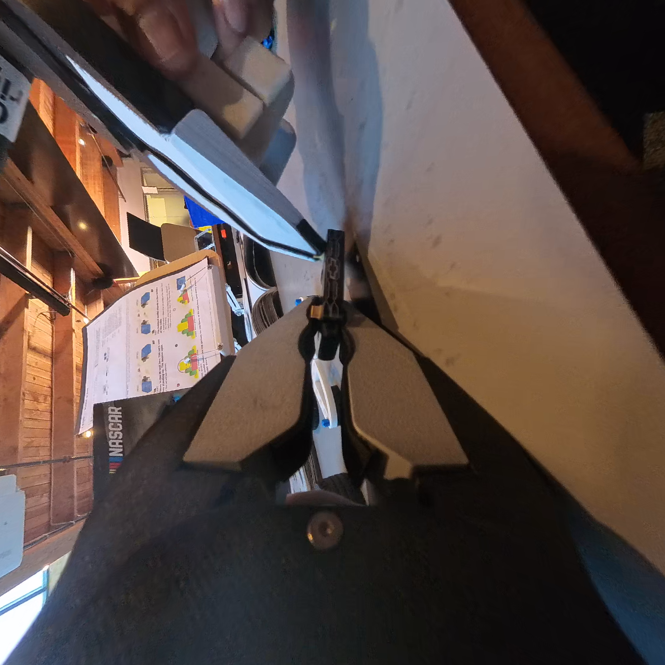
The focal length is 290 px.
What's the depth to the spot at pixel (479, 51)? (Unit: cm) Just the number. 6.4
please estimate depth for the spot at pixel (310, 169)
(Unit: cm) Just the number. 17.3
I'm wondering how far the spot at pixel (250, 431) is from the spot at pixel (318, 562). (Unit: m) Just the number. 0.033
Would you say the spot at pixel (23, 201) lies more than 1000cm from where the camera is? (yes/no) no
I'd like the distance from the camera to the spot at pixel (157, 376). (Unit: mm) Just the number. 594
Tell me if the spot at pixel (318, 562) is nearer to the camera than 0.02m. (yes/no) no
